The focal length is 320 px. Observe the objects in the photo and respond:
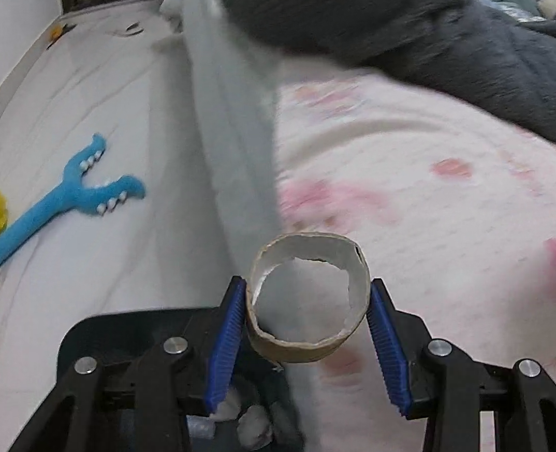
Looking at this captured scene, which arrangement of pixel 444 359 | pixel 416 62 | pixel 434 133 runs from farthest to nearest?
pixel 416 62
pixel 434 133
pixel 444 359

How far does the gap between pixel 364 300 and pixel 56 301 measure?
2.180 feet

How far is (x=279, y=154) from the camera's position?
7.68 inches

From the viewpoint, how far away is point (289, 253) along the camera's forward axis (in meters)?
0.133

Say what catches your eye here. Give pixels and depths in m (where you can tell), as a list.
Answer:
- brown cardboard tube [309,298]
- dark bin [251,447]: 0.398 m

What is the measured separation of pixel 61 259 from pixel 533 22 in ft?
3.436

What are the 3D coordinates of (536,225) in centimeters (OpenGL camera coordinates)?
(16.3, -0.3, -15.4)

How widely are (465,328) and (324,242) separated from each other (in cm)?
8.0

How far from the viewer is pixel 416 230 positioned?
15.8 cm

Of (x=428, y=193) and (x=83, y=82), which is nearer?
(x=428, y=193)

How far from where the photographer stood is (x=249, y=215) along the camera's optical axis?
0.269 meters

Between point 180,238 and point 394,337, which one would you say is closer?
point 394,337

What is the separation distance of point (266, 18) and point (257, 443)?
1.731 feet

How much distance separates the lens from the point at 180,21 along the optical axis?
1029mm

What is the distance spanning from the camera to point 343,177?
186 mm

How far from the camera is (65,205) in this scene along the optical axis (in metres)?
0.640

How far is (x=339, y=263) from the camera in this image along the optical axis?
12.5cm

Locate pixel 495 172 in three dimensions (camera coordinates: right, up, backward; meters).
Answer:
(0.151, 0.035, -0.182)
